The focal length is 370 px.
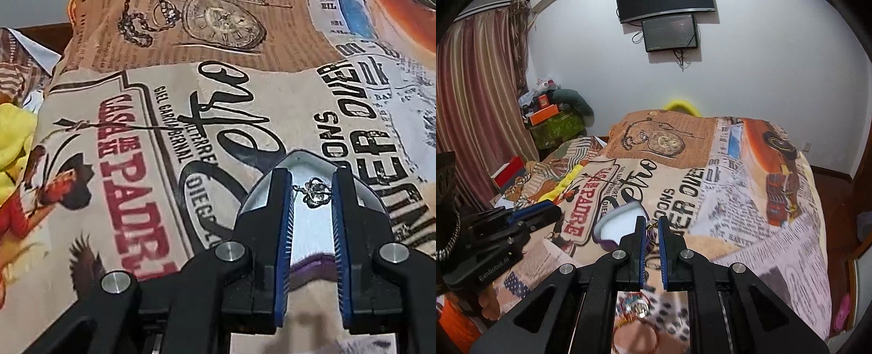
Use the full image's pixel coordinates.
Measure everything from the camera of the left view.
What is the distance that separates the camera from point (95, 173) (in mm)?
294

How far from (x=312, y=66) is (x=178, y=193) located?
0.254 meters

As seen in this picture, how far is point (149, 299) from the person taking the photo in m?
0.080

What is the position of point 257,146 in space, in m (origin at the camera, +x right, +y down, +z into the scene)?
(0.033, -0.025, 0.309)

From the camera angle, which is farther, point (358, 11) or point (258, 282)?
point (358, 11)

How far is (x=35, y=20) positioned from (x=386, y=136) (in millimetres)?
1510

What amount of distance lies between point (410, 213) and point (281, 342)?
0.137 metres

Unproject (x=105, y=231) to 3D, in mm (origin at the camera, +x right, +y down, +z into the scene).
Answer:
(-83, 42, 264)

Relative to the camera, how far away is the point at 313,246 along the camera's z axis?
0.231m

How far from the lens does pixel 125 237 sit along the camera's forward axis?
0.261 meters

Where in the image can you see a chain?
[314, 193]

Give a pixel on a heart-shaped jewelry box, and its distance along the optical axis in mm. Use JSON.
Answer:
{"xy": [310, 230], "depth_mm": 242}

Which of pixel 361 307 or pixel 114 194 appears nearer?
pixel 361 307

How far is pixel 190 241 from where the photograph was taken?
0.271m

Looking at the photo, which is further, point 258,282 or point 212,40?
point 212,40

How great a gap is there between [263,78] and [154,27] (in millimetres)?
191

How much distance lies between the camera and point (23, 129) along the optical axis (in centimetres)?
46.0

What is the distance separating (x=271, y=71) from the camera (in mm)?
437

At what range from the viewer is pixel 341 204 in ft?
0.326
